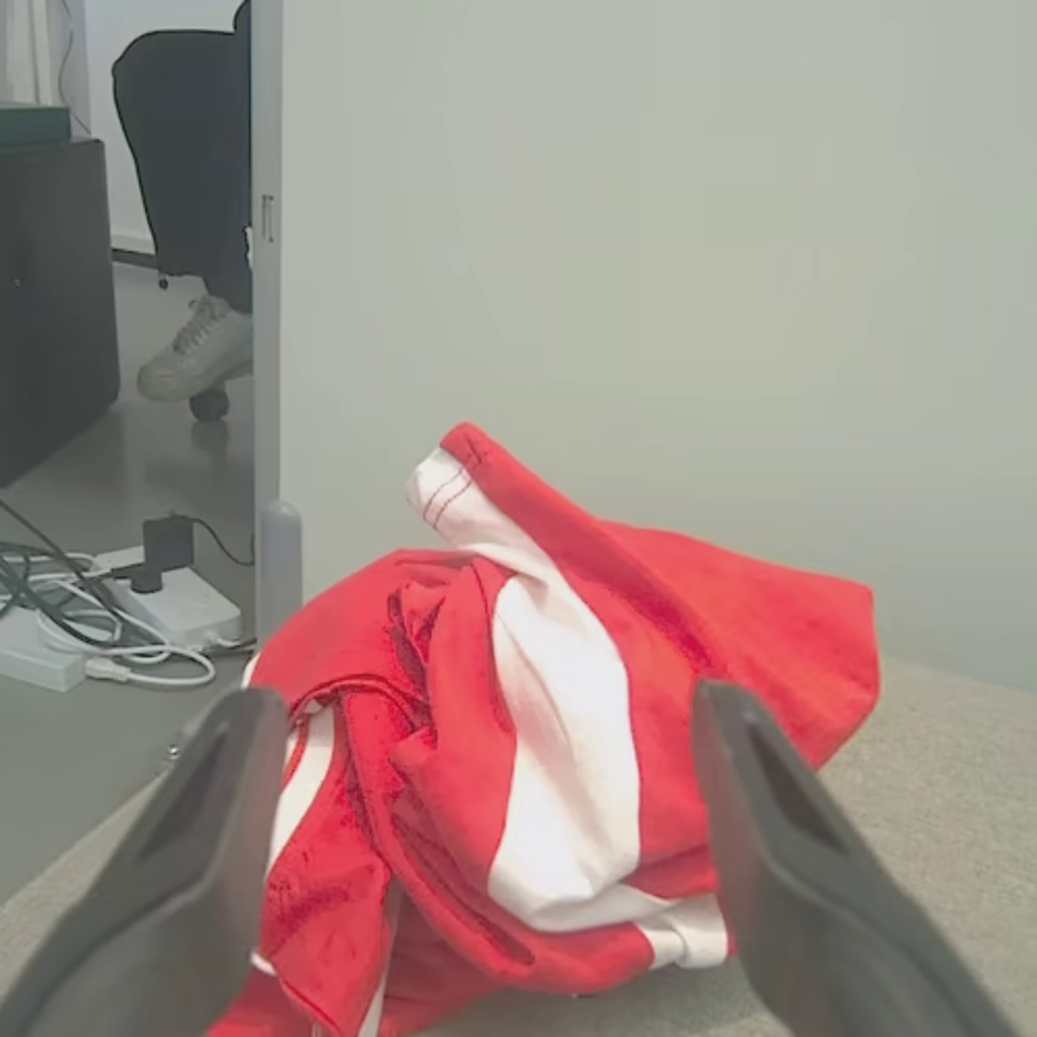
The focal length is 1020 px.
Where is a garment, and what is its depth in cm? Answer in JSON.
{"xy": [492, 863], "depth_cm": 24.2}
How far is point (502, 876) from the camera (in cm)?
24.1
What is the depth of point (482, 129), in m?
0.742
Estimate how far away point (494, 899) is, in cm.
24.5
